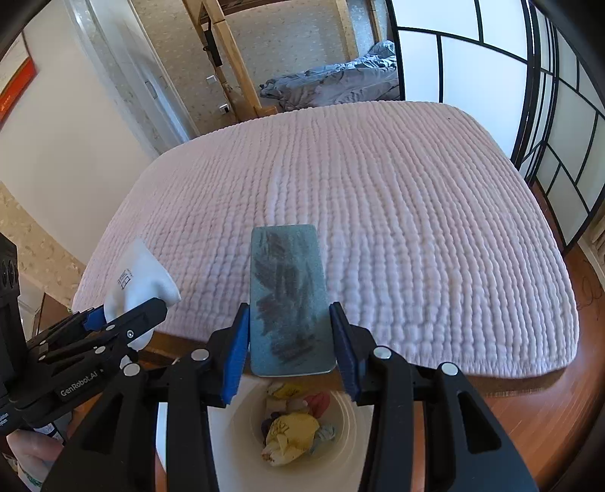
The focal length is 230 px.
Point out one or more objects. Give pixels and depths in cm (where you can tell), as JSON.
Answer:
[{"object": "smooth white plastic bin", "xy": [352, 416]}, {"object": "knobbly pink quilted bedspread", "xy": [416, 212], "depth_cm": 16.7}]

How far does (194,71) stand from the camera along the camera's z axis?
170.7 centimetres

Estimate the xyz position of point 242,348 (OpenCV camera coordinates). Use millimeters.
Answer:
(-21, 41, 95)

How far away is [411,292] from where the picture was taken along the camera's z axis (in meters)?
0.135

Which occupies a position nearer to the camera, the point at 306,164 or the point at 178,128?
the point at 306,164

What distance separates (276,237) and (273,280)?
27 millimetres

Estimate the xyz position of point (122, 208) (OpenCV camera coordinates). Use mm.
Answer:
(-307, -86, 338)

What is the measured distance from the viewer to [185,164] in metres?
0.338

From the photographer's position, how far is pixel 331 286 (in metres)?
0.153

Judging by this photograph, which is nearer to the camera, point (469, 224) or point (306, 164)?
point (469, 224)

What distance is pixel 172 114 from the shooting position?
1.290 meters

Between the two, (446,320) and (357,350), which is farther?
(446,320)

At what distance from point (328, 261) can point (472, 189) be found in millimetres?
158

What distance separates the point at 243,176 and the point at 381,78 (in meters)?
1.735

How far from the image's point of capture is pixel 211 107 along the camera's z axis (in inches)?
83.15

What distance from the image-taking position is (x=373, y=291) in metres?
0.143

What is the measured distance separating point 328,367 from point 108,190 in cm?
79.8

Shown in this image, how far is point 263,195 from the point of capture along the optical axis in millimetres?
226
